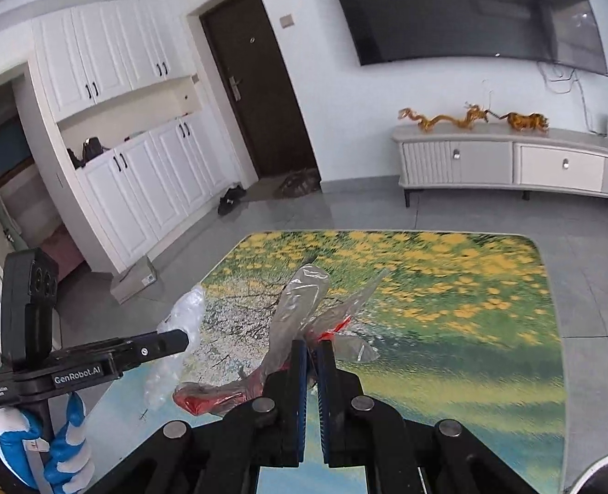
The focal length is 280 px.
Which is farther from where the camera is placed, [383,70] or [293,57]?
[293,57]

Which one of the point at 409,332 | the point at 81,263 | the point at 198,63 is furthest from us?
the point at 81,263

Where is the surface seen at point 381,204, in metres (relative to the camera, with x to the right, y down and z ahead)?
(0.458, -0.259, 1.630)

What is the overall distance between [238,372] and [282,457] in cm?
28.4

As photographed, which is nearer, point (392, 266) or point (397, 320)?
point (397, 320)

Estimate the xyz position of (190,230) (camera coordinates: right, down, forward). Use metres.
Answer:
(-0.966, -0.156, 2.293)

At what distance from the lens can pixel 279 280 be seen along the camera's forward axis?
46.6 centimetres

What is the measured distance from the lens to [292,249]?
1.774ft

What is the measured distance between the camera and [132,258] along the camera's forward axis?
1845mm

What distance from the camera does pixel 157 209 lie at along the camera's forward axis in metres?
2.041

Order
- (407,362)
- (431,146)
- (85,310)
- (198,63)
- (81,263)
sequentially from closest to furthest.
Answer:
(407,362)
(431,146)
(85,310)
(198,63)
(81,263)

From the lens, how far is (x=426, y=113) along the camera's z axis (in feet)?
4.569

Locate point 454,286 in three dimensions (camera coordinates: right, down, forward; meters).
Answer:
(0.199, 0.048, 0.335)

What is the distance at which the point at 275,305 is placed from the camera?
416mm

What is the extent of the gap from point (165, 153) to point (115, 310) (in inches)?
51.61

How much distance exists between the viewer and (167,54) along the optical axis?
1922mm

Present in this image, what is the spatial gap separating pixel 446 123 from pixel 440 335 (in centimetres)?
147.4

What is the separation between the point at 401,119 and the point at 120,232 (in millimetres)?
2003

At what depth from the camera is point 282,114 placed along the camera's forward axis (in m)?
2.404

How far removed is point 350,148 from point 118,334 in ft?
5.938

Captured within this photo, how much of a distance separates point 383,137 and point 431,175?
432mm

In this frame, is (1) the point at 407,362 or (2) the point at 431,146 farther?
(2) the point at 431,146

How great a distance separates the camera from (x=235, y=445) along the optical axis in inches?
2.21
